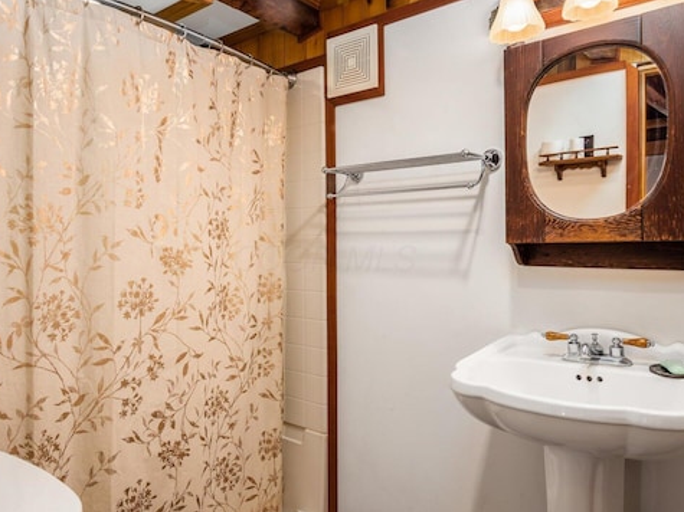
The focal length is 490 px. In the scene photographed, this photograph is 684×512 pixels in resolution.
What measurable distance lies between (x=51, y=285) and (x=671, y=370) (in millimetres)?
1585

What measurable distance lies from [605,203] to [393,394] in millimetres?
942

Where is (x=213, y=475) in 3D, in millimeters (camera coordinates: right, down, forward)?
(-461, 788, 1733)

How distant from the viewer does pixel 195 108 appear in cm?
167

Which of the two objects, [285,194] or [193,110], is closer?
[193,110]

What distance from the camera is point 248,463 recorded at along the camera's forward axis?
188cm

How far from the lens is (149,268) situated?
4.97ft

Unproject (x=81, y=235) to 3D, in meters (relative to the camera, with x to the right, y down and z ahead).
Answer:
(-0.75, -0.06, 1.37)

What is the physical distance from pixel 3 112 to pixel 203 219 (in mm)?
654

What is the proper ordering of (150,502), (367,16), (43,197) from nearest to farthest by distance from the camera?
(43,197)
(150,502)
(367,16)

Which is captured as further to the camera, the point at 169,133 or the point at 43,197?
the point at 169,133

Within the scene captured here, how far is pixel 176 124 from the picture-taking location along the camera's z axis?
1603 millimetres

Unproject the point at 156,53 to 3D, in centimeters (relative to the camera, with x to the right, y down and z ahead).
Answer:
(-60, -65, 155)

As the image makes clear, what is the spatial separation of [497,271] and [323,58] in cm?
110

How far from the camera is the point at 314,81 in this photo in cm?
201

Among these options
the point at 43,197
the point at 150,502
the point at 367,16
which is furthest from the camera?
the point at 367,16

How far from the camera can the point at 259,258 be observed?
1.92 meters

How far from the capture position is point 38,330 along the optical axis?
1.26 meters

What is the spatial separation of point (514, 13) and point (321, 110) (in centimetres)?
84

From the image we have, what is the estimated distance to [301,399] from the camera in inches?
80.6

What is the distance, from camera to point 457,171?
5.43 feet

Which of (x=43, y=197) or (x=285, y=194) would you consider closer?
(x=43, y=197)

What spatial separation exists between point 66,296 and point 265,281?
0.78 meters
